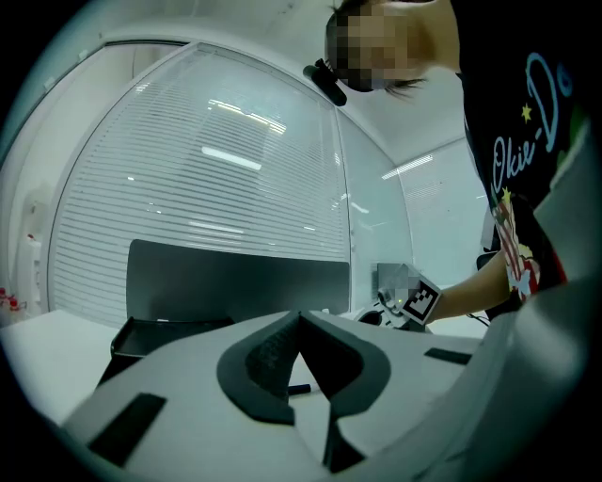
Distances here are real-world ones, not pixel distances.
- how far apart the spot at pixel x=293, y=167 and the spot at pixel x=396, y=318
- 62.4 cm
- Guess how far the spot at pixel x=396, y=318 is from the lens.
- 19.3 cm
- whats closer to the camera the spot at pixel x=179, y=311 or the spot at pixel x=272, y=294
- the spot at pixel x=179, y=311
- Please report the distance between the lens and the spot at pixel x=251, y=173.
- 46.6 cm
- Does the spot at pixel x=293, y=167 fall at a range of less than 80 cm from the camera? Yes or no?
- yes
